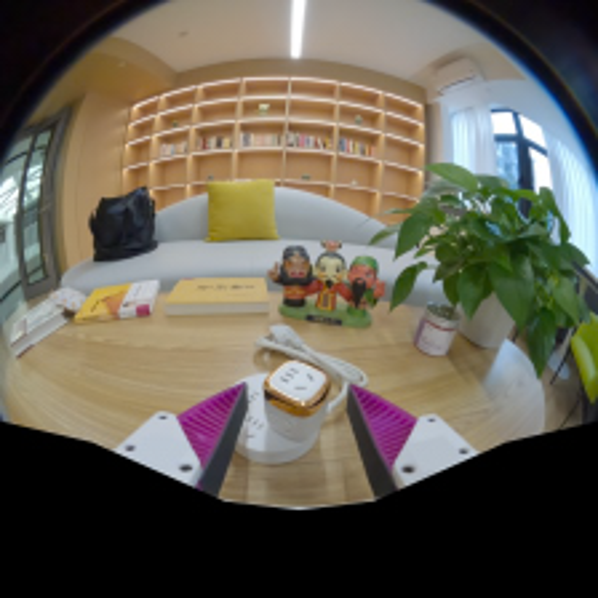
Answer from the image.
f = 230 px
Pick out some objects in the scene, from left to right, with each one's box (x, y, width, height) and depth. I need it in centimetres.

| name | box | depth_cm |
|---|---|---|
| light gray sofa | [61, 187, 382, 117] | 130.9 |
| yellow book | [75, 280, 85, 43] | 39.5 |
| black bag | [88, 187, 70, 75] | 80.5 |
| wooden bookshelf | [123, 75, 301, 147] | 233.4 |
| yellow book | [166, 278, 104, 37] | 42.6 |
| yellow pillow | [206, 179, 72, 61] | 117.9 |
| white power strip | [235, 374, 85, 91] | 17.1 |
| colorful figurine | [267, 246, 48, 61] | 40.6 |
| colorful figurine | [310, 240, 37, 72] | 39.4 |
| colorful figurine | [344, 256, 40, 56] | 39.0 |
| white can | [414, 302, 45, 53] | 31.4 |

